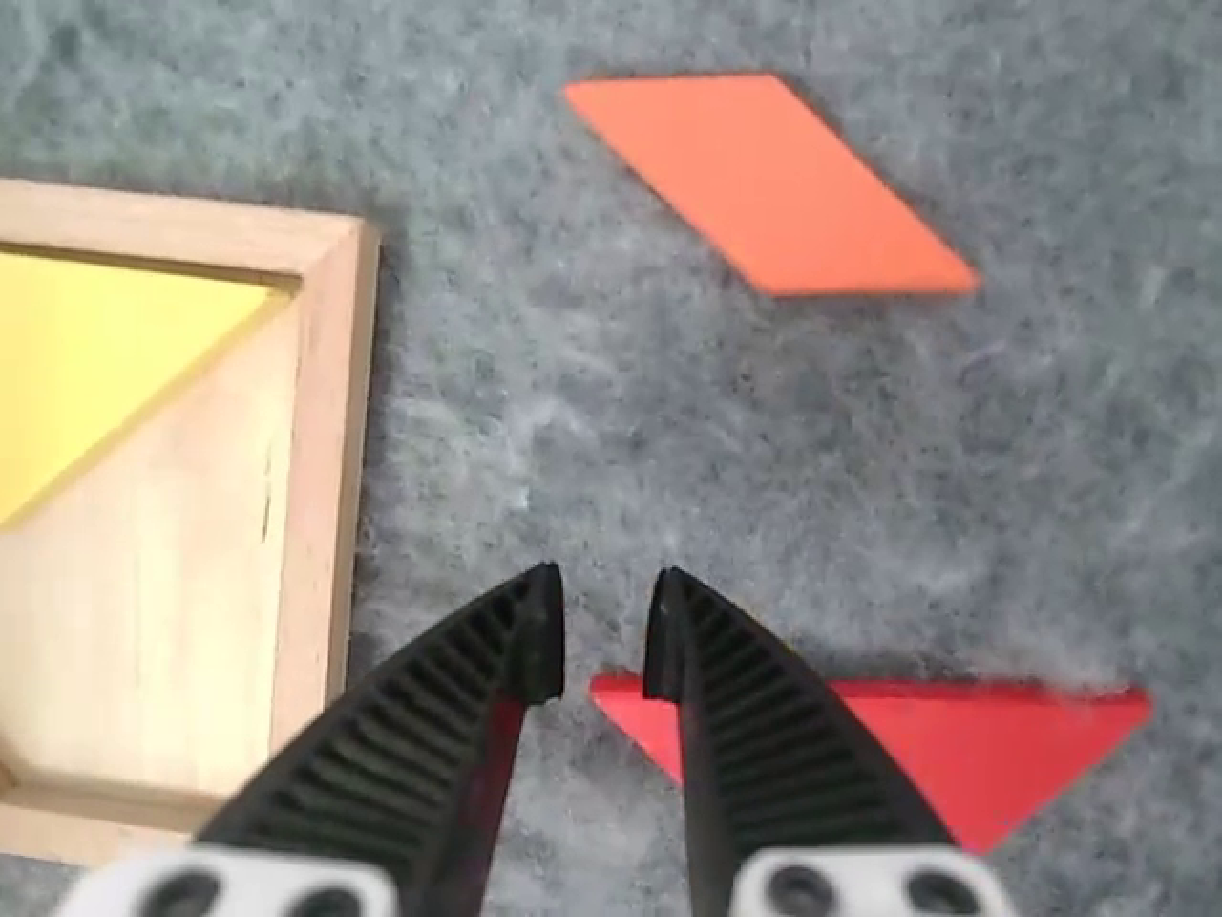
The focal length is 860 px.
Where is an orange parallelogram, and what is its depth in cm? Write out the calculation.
Pixel: (764, 182)
Edges: (714, 245), (830, 126)
Apparent size = sqrt((830 - 714)^2 + (245 - 126)^2) = 166 px
Actual size ≈ 2.6 cm
Depth = focal length * actual size / apparent size = 860 * 2.6 / 166 = 13.5 cm
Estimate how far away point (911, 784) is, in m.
0.087
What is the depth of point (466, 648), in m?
0.109
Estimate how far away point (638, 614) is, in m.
0.157
